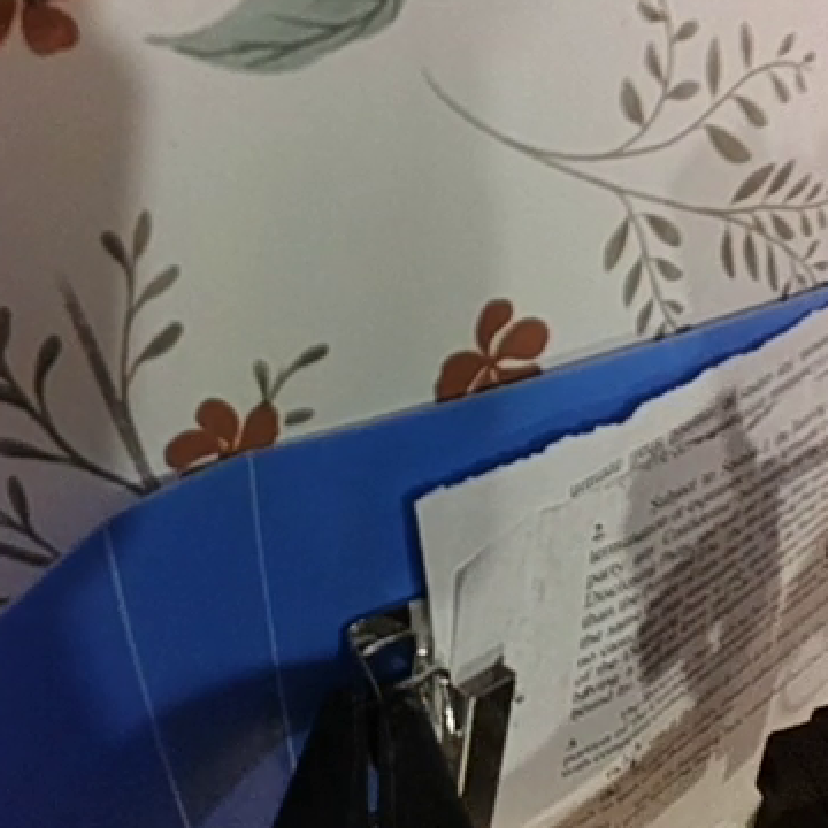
Q: Is the blue cover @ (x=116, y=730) right of the gripper or left of it? Reply in plain English.
A: Left!
